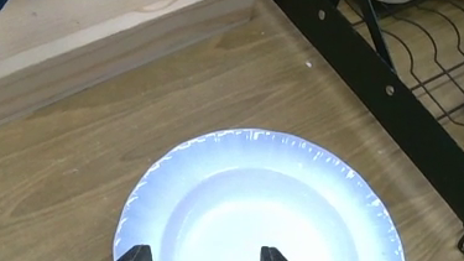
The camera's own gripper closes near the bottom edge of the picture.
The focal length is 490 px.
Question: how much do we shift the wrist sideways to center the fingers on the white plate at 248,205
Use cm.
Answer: 2.3 cm right

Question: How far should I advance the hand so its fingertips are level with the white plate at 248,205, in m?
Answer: 0.151 m

